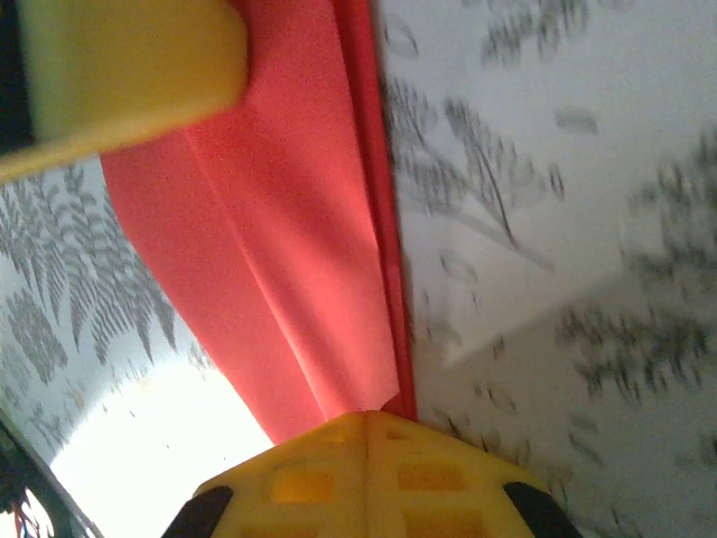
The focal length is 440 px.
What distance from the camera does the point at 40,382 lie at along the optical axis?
0.243m

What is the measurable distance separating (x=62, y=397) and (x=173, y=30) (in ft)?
0.750

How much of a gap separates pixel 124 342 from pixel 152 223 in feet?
0.198

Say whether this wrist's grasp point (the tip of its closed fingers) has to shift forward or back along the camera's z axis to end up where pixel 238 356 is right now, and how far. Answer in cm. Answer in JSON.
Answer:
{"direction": "forward", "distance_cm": 2.5}

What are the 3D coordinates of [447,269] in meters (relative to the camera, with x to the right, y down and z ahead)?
(0.014, 0.000, 0.074)

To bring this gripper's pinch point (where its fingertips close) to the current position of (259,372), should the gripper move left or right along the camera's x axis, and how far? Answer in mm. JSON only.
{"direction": "left", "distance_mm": 28}

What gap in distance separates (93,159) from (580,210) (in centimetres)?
13.9

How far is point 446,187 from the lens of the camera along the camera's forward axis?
0.070 metres

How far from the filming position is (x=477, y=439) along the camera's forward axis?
8.0 centimetres

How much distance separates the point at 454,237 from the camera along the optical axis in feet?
0.234

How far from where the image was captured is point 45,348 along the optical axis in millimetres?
220

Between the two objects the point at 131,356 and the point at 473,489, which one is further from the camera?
the point at 131,356

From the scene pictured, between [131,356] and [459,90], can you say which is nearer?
[459,90]

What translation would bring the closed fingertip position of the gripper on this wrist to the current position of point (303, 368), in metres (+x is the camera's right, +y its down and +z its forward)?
(-0.015, -0.012, 0.008)

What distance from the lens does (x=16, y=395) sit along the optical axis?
285mm

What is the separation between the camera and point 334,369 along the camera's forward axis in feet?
0.308

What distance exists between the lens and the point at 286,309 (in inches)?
3.88

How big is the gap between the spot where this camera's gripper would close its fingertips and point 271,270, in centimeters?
4.1

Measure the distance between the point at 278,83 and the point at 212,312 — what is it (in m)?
0.065

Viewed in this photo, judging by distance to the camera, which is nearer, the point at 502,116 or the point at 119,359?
the point at 502,116

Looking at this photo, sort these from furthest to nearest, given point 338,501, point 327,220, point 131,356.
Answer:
point 131,356
point 327,220
point 338,501

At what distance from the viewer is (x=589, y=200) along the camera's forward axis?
0.058 m

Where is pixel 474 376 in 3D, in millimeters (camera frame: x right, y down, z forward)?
(20, 19, 76)

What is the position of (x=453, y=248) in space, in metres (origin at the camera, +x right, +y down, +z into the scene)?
(0.015, -0.003, 0.072)

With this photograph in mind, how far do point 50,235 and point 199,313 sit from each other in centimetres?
9.7

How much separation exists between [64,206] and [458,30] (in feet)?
0.514

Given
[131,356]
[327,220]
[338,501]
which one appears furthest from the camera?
[131,356]
